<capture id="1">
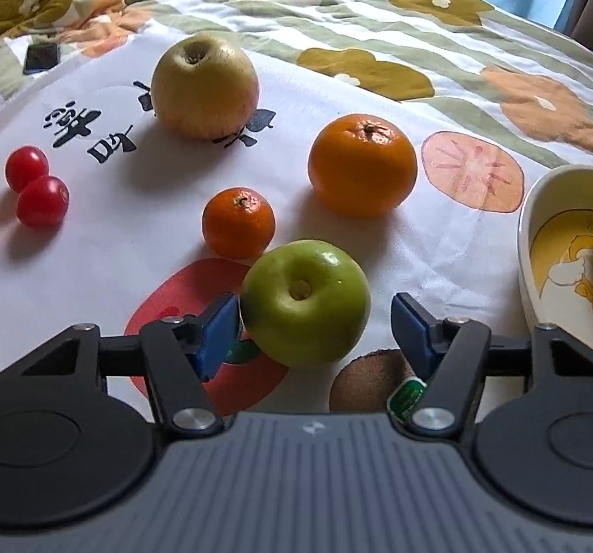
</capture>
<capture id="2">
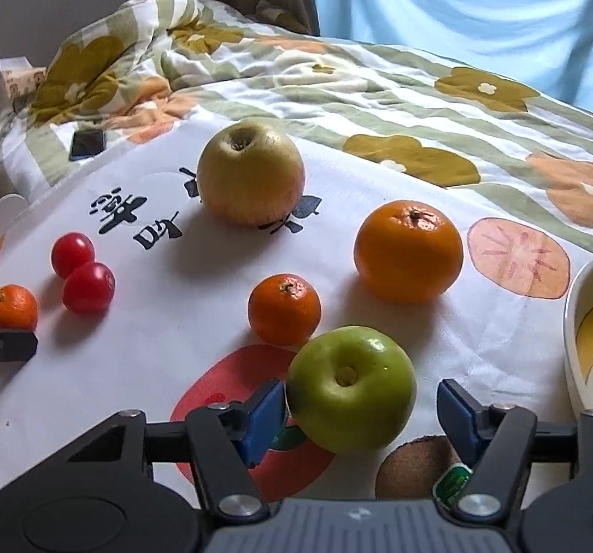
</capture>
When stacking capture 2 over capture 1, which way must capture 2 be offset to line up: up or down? up
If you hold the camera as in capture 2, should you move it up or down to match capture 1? down
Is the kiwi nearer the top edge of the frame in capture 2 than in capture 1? no
